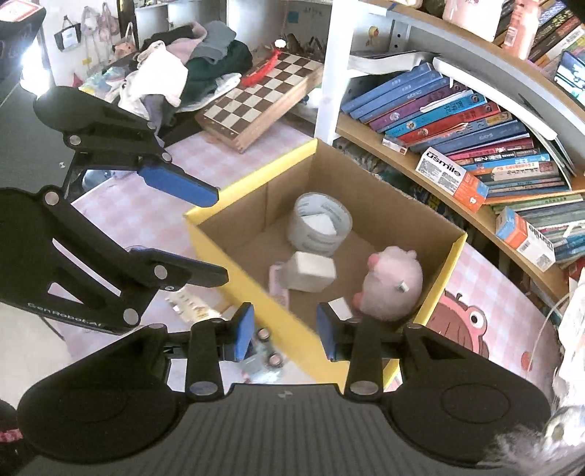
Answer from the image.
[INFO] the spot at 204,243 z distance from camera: 255 millimeters
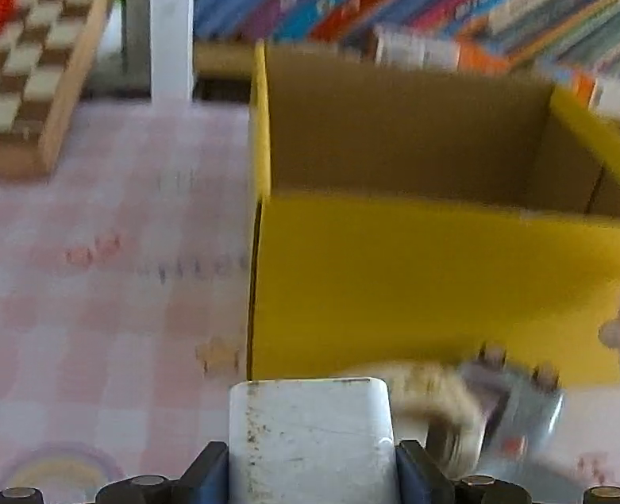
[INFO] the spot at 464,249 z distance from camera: 244 millimeters
